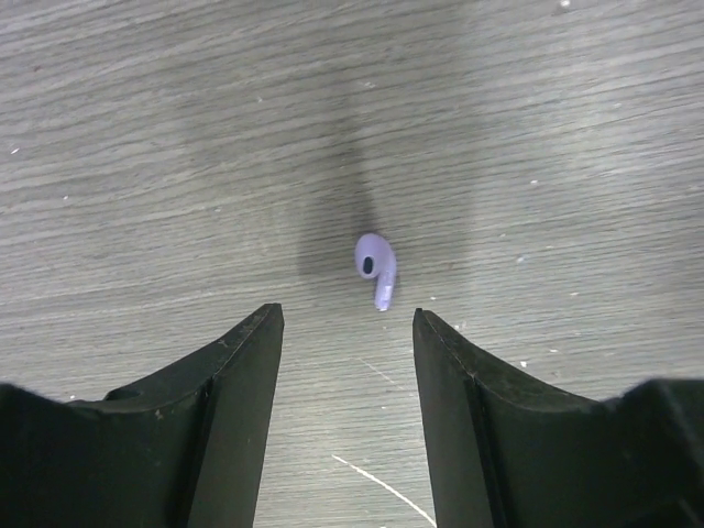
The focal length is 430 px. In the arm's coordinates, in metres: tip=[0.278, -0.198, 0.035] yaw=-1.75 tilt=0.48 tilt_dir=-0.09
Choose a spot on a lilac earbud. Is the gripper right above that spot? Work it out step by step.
Lilac earbud: pixel (375, 259)
Where the gripper would land: (348, 287)
Gap right in the image ≈ 0.010 m
Gap up in the image ≈ 0.015 m
Image right, in the arm's axes = (cos(yaw), sin(yaw)) = (cos(-1.75), sin(-1.75)) = (-0.178, -0.984)
Image up, in the arm's axes = (-sin(yaw), cos(yaw)) = (0.984, -0.178)
Move = gap right · image right + gap up · image up = 0.010 · (-0.178, -0.984) + 0.015 · (0.984, -0.178) = (0.013, -0.013) m
New position = tip + move = (0.278, -0.198) + (0.013, -0.013) = (0.291, -0.211) m
Length of the move = √(0.013² + (-0.013)²) = 0.018 m
Lined up (within 0.02 m)? 0.018 < 0.02, so yes
